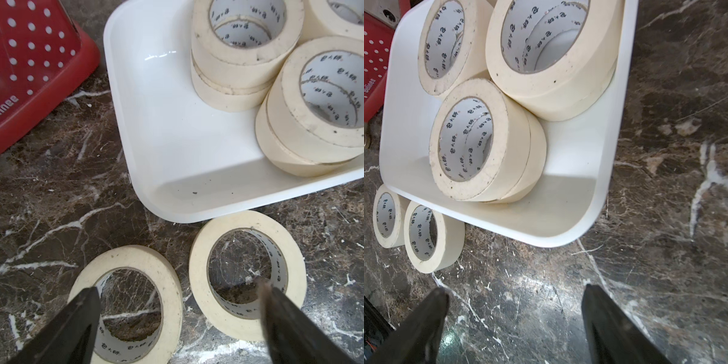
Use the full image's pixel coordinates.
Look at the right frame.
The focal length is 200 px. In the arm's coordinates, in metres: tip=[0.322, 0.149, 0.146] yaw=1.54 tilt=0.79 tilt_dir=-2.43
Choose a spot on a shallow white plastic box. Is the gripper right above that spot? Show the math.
Shallow white plastic box: pixel (572, 195)
Spot straight below the gripper: (592, 244)
Gap right in the picture ~ -0.018 m
Gap up in the picture ~ 0.046 m
Picture right, in the arm's axes = (cos(yaw), sin(yaw)) = (cos(1.54), sin(1.54)) = (0.031, 1.000)
Picture up, in the arm's axes = (-sin(yaw), cos(yaw)) = (-1.000, 0.031)
Move = gap right * picture right + gap up * picture up = -0.018 * (0.031, 1.000) + 0.046 * (-1.000, 0.031) = (-0.047, -0.017) m
Goal = tip + move = (0.322, 0.149) + (-0.047, -0.017) = (0.275, 0.132) m
Distance to move = sqrt((-0.047)**2 + (-0.017)**2) = 0.050 m
Lined up (within 0.02 m)? 0.050 >= 0.02, so no
